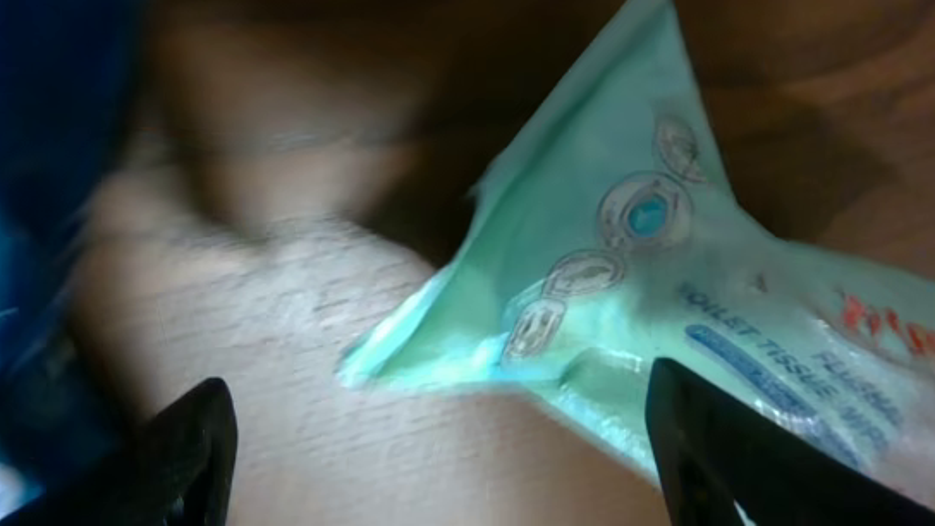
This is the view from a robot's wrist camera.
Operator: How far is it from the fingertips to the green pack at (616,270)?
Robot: Distance is 5.5 cm.
